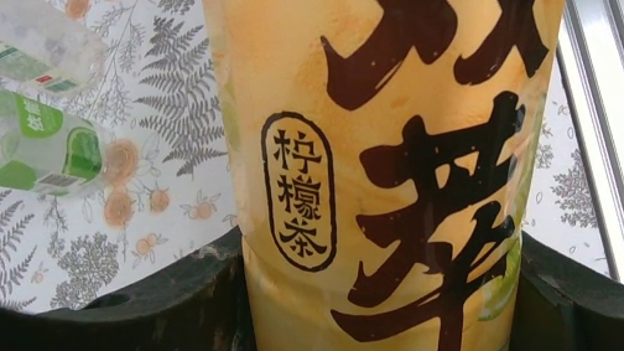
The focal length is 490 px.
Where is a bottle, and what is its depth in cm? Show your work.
Position in the image: (40, 50)
Endpoints: (11, 80), (52, 8)
Span in the image = √((52 - 11)² + (80 - 8)²) = 83 px
True span ≈ 6.8 cm
Distance from the camera = focal length × true span / span in the image = 490 × 6.8 / 83 = 40.1 cm
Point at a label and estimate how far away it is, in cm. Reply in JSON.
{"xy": [9, 62], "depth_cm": 37.8}
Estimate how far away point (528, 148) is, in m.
0.074
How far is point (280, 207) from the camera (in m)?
0.070
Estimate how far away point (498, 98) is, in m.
0.064
